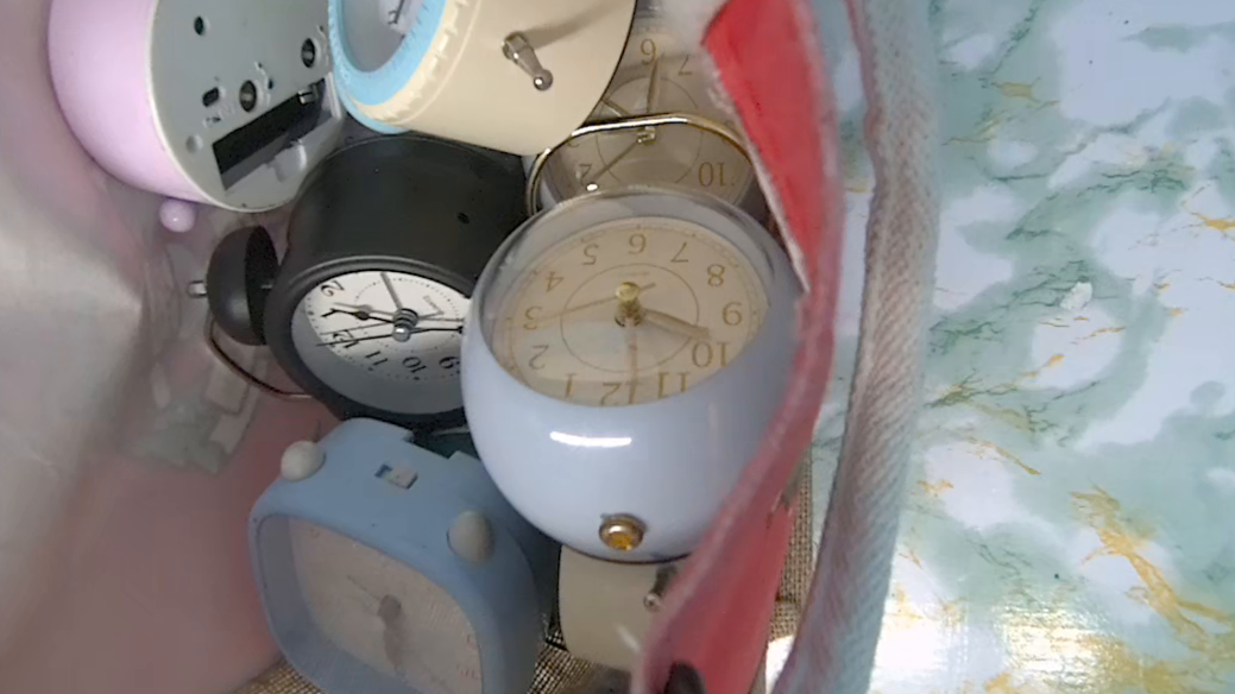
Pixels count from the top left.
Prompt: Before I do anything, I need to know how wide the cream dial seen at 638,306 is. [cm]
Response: 6.6

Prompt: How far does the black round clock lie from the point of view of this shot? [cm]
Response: 23.2

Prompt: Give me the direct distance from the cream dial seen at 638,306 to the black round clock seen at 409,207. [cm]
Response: 8.0

